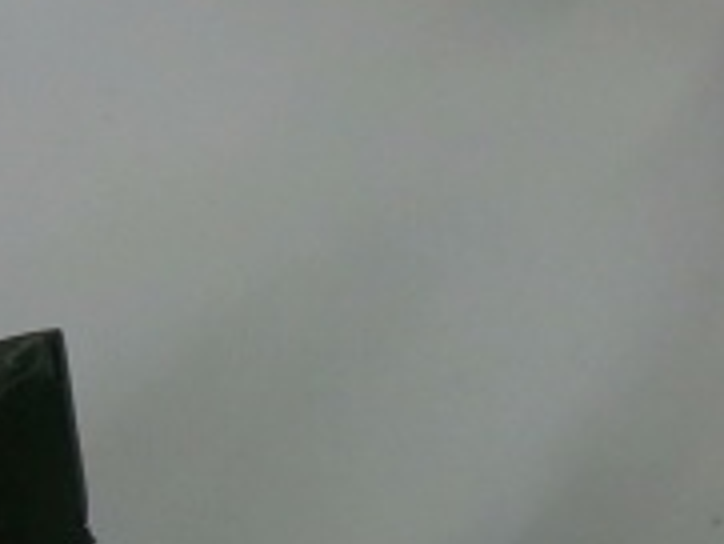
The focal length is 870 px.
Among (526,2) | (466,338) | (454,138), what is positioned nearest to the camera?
(466,338)

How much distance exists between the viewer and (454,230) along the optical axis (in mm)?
217

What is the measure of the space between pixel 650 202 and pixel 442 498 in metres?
0.095

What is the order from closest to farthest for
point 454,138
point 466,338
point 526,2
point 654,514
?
point 654,514 < point 466,338 < point 454,138 < point 526,2

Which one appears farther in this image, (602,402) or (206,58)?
(206,58)

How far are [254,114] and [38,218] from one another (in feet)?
0.214

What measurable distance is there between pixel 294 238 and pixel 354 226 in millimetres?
15

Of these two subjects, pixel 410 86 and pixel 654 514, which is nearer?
pixel 654 514

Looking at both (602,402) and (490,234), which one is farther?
(490,234)

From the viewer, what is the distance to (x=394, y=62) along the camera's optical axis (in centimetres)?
26.0

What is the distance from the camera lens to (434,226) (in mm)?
219

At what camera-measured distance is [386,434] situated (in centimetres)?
18.4

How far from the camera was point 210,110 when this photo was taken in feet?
0.840

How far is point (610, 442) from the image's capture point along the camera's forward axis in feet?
0.579

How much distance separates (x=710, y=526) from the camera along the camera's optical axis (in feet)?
0.535

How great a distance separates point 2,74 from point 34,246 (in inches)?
3.02

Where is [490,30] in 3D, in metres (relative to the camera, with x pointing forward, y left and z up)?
(0.264, -0.040, 0.074)

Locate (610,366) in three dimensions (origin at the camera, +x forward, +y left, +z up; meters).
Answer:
(0.188, -0.055, -0.021)

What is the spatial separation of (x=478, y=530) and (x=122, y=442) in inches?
3.12

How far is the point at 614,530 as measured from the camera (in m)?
0.165

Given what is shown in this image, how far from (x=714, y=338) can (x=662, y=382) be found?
0.056 feet

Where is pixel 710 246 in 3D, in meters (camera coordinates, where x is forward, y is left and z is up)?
(0.204, -0.085, 0.006)

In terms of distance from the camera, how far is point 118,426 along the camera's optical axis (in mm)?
194
